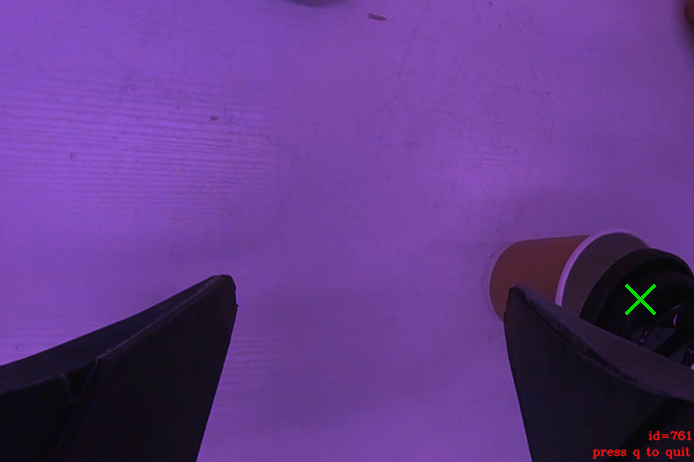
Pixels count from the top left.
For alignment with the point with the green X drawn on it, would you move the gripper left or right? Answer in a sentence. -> It's right for the point with the green X drawn on it.
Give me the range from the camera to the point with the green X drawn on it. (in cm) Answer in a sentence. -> The point with the green X drawn on it sits about 25.1 cm away.
